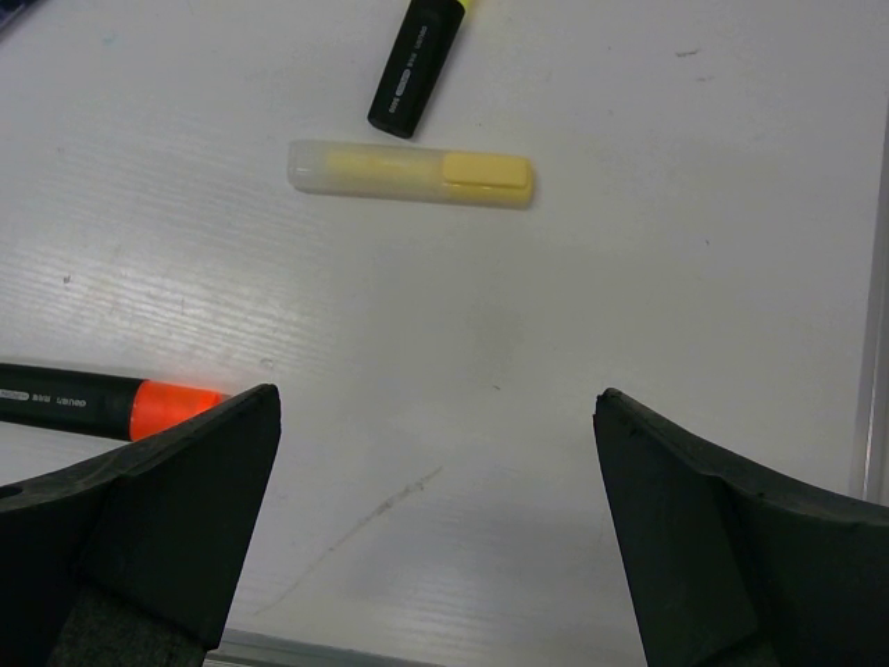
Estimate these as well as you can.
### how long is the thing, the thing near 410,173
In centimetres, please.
12.1 cm

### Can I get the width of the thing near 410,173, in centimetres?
2.6 cm

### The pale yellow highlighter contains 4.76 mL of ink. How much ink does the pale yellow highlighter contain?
It contains 4.76 mL of ink.

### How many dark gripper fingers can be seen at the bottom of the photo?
Two

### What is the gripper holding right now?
Nothing

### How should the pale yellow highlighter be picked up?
Grip it gently across the middle of its body so it doesn't roll or slip.

